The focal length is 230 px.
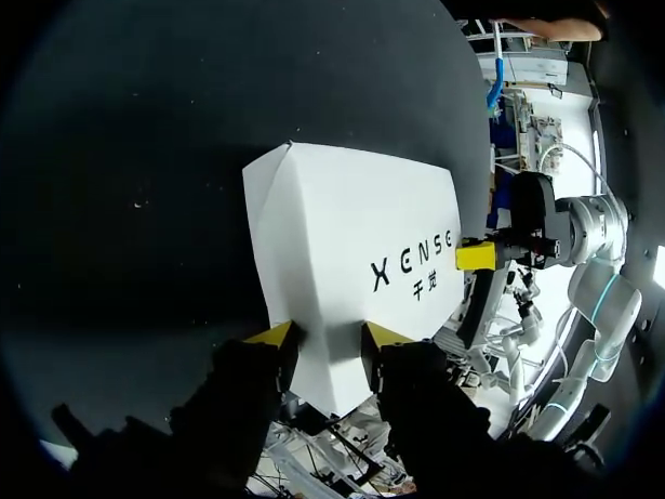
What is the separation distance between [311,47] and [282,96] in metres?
0.05

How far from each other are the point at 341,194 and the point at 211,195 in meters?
0.07

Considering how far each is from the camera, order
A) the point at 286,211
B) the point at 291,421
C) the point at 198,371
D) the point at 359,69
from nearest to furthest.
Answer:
the point at 286,211, the point at 198,371, the point at 359,69, the point at 291,421

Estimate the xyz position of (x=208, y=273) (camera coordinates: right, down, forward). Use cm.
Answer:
(-6.9, 1.4, 11.3)

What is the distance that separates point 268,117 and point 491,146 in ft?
13.98

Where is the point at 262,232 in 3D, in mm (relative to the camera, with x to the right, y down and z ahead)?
(-34, -8, 107)

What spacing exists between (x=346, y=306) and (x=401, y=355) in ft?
0.12

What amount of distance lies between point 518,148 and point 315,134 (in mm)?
4545

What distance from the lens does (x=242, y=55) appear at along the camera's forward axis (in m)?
0.09

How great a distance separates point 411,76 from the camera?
19.4 centimetres

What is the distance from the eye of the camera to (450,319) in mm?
1326

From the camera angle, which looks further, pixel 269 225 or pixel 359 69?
pixel 359 69

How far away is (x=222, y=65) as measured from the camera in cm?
8.5

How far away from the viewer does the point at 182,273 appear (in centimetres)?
10.2

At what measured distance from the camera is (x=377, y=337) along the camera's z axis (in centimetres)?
9.1

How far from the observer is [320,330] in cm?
9.6

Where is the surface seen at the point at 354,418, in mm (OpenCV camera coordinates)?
(223, 1749, 1882)

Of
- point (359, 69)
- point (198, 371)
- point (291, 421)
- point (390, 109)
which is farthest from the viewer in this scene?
point (291, 421)

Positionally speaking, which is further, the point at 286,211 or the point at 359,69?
the point at 359,69

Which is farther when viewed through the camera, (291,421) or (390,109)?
(291,421)

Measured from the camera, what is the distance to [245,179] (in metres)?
0.11

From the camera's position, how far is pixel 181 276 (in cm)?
10.2

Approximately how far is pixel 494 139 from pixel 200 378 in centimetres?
470.7
